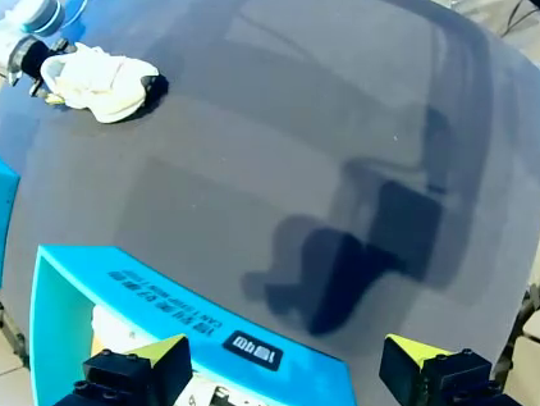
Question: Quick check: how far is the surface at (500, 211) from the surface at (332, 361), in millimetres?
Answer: Approximately 309 millimetres.

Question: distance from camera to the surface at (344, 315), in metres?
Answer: About 0.292 metres.

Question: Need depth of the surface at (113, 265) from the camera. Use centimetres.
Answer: Estimated at 28.5 centimetres.

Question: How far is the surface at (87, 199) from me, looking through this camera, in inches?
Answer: Somewhere near 15.1 inches.

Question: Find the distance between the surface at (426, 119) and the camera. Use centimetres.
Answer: That's 31.5 centimetres.

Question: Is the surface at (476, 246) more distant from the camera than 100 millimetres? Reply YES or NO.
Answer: YES

